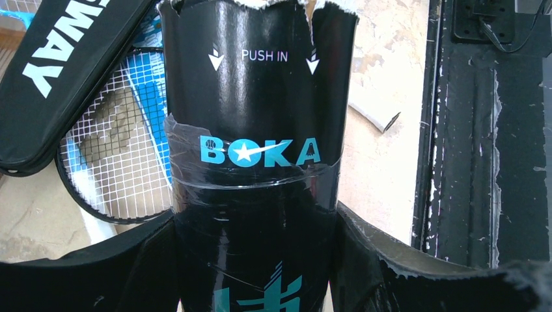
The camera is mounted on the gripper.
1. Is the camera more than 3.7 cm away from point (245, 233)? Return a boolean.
True
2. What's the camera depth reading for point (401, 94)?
Approx. 35.1 cm
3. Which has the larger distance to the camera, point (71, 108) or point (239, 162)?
Point (71, 108)
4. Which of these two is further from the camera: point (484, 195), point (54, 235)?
Point (54, 235)
